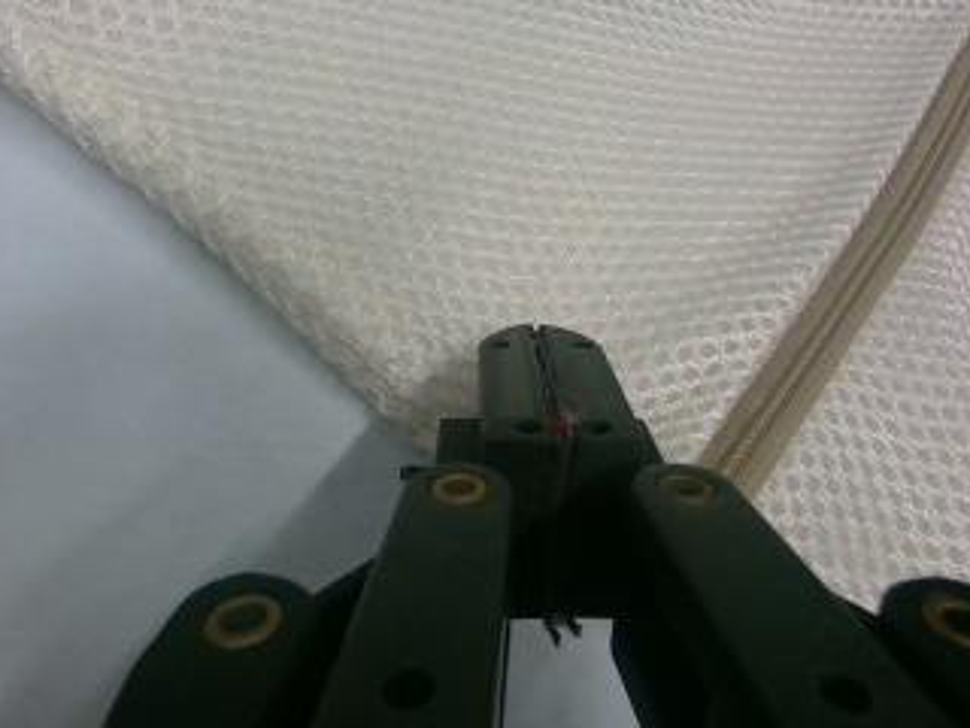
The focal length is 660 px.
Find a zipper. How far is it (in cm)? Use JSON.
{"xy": [877, 259], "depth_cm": 14.2}
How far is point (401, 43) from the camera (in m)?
0.131
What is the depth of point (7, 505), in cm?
9.4
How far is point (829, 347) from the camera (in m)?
0.131
